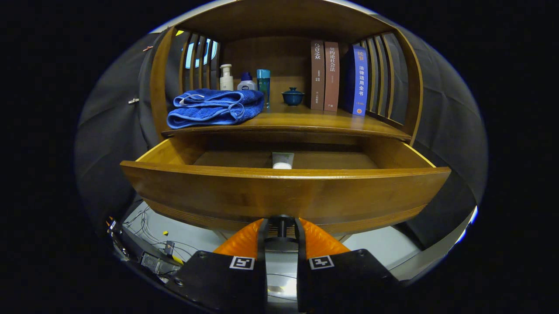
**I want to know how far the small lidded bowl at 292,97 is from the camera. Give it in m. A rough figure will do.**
0.40 meters

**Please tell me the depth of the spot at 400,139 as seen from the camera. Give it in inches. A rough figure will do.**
9 inches

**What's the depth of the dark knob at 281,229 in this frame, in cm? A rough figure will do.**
12 centimeters

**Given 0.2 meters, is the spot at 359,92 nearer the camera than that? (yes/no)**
no

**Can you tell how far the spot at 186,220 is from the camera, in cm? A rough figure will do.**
14 centimeters

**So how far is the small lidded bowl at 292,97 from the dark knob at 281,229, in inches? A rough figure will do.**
16 inches

